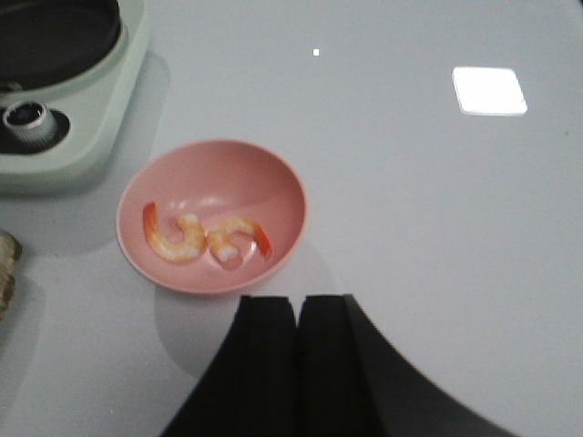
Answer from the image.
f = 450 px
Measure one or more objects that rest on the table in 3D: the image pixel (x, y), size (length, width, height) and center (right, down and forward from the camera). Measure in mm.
- pink bowl: [215, 180], [132, 105, 56], [-59, 0, 352] mm

